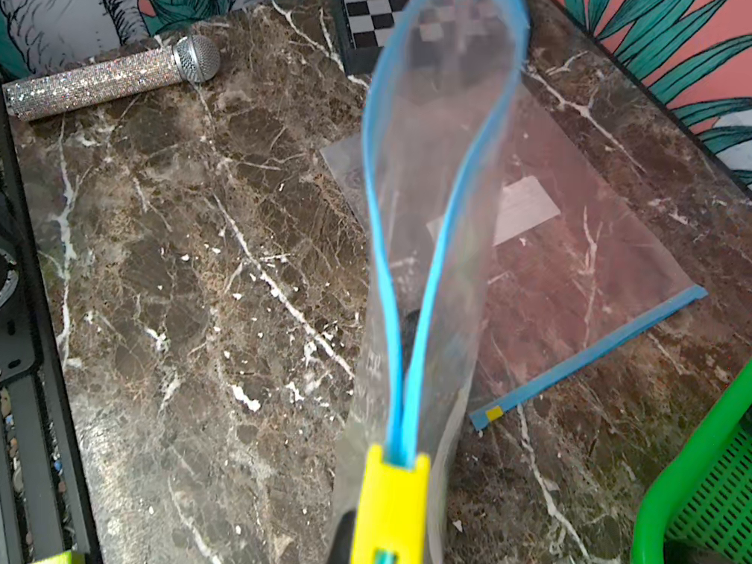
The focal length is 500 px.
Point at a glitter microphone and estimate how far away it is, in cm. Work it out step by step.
Position in the image: (185, 62)
Endpoints: (6, 101), (218, 54)
Apparent span = √((218 − 6)² + (101 − 54)²) = 217 px
Physical span ≈ 23.6 cm
Distance from the camera = focal length × physical span ÷ apparent span = 500 × 23.6 ÷ 217 = 54.4 cm
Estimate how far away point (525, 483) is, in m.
0.41
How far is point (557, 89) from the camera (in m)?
0.62
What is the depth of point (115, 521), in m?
0.39
